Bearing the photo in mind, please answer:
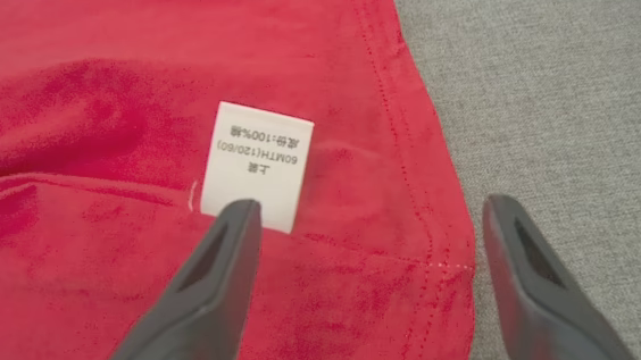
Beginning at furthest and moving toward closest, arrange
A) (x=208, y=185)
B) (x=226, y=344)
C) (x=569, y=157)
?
(x=569, y=157) > (x=208, y=185) > (x=226, y=344)

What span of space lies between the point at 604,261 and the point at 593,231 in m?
0.011

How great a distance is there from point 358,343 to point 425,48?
0.129m

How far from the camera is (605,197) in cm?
17.3

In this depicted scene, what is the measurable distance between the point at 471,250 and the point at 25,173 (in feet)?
0.463

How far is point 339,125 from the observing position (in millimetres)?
189

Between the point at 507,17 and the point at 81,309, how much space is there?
0.194 meters

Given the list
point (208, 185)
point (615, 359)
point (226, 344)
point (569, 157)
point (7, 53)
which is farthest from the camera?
point (7, 53)

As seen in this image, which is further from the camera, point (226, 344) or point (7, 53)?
point (7, 53)

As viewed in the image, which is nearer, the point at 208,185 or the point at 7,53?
the point at 208,185

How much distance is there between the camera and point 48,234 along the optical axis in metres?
0.171

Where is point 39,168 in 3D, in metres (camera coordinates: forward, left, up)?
(0.187, 0.088, 0.003)

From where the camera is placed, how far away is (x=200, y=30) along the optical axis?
0.221 meters

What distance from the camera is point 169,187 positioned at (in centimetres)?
17.4

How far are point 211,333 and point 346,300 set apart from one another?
0.077 metres

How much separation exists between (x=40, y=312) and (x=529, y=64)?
18.9 cm

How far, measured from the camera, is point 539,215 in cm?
17.4

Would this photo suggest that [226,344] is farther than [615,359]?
Yes

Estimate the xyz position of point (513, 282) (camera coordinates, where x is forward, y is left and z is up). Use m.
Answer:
(0.085, -0.031, -0.016)

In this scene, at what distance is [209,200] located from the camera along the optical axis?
0.158m

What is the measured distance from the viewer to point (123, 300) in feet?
0.535

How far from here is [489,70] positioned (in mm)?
214

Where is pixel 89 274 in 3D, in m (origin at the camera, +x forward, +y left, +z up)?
(0.164, 0.064, -0.027)
